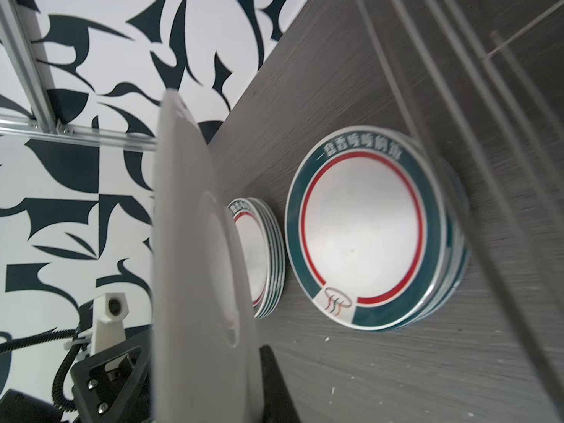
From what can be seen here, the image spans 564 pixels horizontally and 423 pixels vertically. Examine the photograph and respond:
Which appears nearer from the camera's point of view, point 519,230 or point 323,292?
point 519,230

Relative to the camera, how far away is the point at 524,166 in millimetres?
202

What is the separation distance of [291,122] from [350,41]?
0.418ft

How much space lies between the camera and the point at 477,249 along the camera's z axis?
222 mm

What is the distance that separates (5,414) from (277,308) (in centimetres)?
34.3

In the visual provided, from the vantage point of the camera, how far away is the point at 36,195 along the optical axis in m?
0.537

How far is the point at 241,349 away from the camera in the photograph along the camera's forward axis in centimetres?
7.2

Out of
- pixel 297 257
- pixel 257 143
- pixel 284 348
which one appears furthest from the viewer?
pixel 257 143

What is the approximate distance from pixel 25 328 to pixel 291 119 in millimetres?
686

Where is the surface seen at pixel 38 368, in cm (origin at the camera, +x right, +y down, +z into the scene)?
(-52.3, 31.9, 47.6)

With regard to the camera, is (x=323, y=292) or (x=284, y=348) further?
(x=284, y=348)

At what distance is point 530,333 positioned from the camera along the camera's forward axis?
197 millimetres

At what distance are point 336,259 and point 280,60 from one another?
0.333 m

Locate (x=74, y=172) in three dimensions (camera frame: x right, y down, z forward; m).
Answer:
(-0.542, -0.096, 0.596)

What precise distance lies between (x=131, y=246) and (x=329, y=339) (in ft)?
1.817

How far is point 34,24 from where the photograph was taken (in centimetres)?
35.9

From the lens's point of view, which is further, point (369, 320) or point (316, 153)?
point (316, 153)

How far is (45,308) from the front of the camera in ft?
1.652

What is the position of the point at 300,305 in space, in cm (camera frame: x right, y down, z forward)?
(2.4, 13.1, 39.1)

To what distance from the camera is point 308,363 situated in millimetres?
376

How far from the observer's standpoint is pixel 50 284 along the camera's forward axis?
20.40 inches

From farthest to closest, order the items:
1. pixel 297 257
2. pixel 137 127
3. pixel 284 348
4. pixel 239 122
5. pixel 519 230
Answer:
pixel 137 127 > pixel 239 122 > pixel 284 348 > pixel 297 257 > pixel 519 230

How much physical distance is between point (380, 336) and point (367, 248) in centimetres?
9.7
